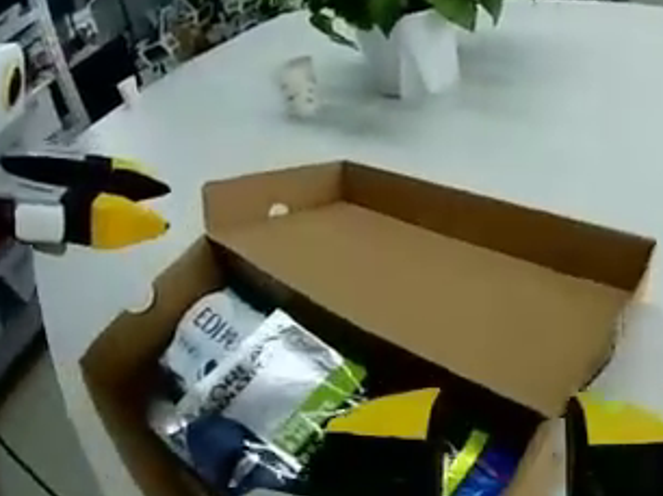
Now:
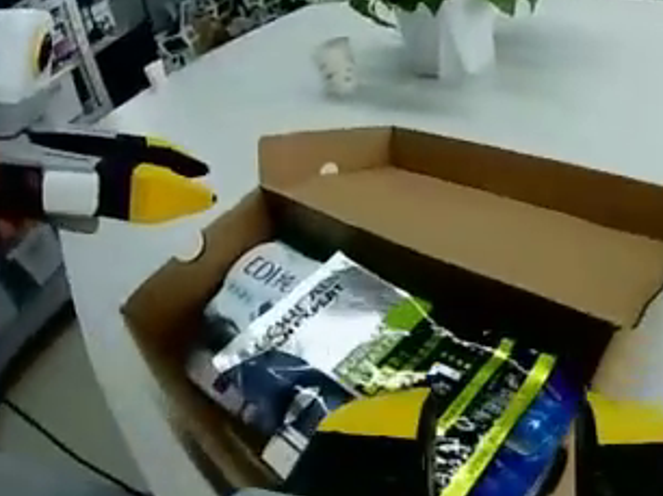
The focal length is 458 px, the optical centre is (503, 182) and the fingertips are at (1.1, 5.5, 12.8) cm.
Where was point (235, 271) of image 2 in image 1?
[185, 322]
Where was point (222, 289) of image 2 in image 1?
[173, 340]
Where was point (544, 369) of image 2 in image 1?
[476, 447]
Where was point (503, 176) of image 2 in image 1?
[455, 217]
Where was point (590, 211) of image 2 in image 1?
[543, 256]
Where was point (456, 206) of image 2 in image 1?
[406, 250]
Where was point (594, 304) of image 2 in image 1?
[524, 386]
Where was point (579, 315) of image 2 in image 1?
[509, 399]
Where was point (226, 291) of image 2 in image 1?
[177, 343]
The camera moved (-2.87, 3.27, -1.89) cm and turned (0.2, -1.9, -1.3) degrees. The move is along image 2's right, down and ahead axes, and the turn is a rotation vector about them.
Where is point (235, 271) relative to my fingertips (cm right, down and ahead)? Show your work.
In image 1: (185, 322)
Lens distortion: too large to triangulate
Depth ≈ 28.9 cm
Right of the camera ≈ -19.6 cm
Down from the camera ≈ 6.5 cm
Offset = (right, down, depth) − fingertips = (-19.6, 6.5, 28.9) − (1.1, 5.5, 12.8) = (-20.7, 1.0, 16.1) cm
Is that point where the fingertips would close? no
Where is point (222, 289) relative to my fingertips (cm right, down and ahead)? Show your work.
In image 1: (173, 340)
Lens distortion: too large to triangulate
Depth ≈ 27.7 cm
Right of the camera ≈ -20.1 cm
Down from the camera ≈ 7.7 cm
Offset = (right, down, depth) − fingertips = (-20.1, 7.7, 27.7) − (1.1, 5.5, 12.8) = (-21.2, 2.2, 14.9) cm
Is that point where the fingertips would close? no
